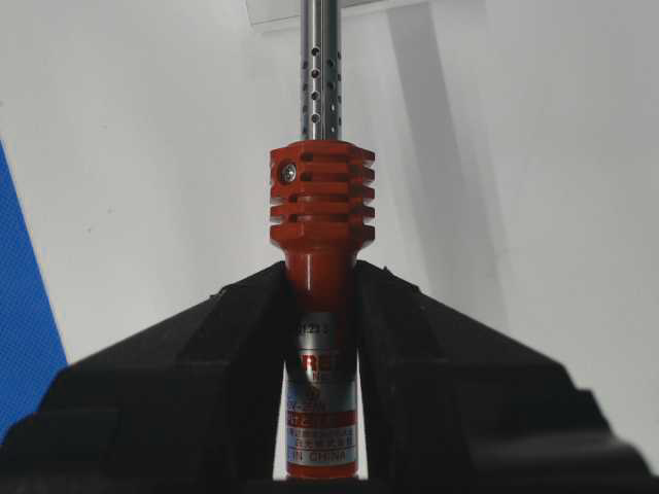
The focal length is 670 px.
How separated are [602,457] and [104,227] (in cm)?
17.7

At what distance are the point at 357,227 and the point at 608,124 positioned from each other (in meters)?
0.107

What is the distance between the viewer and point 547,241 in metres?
0.214

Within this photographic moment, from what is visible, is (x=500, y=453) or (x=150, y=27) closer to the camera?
(x=500, y=453)

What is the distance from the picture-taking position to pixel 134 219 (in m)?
0.211

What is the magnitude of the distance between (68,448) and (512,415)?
0.047 metres

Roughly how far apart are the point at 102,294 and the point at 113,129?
53 millimetres

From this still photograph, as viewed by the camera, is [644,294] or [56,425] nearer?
[56,425]

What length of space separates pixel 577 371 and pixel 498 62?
0.104 meters

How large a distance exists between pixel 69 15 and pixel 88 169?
1.79 inches

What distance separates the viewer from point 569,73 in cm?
20.5

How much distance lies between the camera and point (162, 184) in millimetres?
209

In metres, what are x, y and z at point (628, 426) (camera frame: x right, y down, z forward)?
(0.103, 0.058, 0.228)

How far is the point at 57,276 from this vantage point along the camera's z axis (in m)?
0.214

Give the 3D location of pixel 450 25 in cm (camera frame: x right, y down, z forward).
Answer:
(3.8, -7.0, 20.1)

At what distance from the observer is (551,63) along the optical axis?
0.204m

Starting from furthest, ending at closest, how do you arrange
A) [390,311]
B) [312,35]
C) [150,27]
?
[150,27] > [312,35] > [390,311]

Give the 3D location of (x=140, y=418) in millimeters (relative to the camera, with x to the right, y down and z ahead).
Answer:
(-20, 18, 73)

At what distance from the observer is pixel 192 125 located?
0.675 ft

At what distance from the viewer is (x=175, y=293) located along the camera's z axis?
21.6 cm

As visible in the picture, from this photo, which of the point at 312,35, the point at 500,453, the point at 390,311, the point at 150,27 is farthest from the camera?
the point at 150,27

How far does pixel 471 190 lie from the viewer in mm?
211

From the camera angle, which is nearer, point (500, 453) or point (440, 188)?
point (500, 453)
